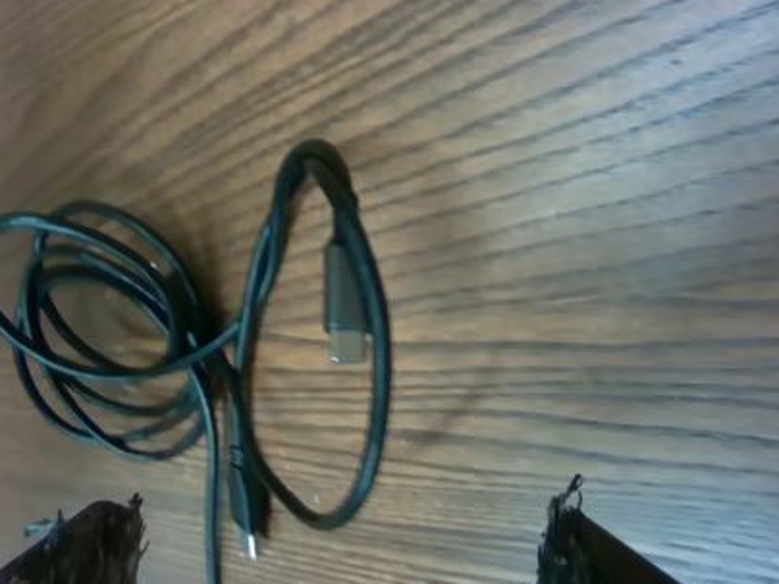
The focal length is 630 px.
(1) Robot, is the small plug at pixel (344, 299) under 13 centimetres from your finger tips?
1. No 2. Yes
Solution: 2
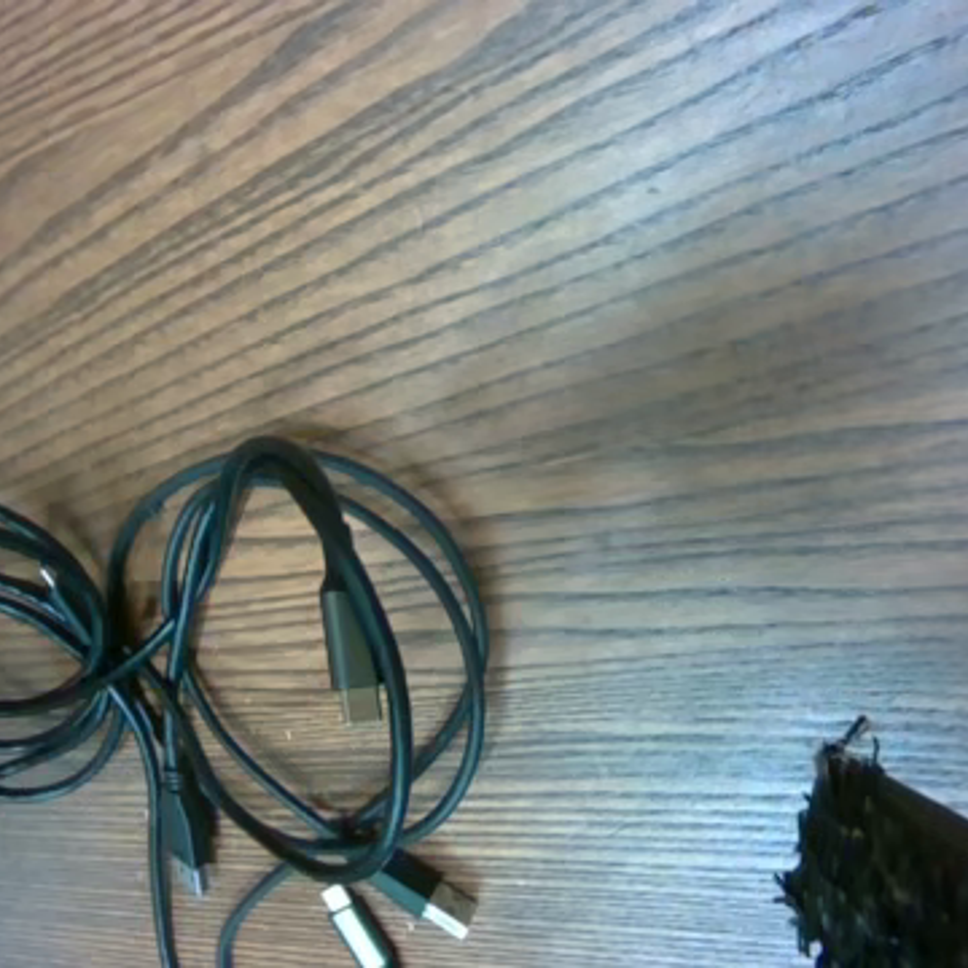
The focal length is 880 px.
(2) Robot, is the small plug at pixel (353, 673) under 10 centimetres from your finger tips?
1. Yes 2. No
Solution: 2
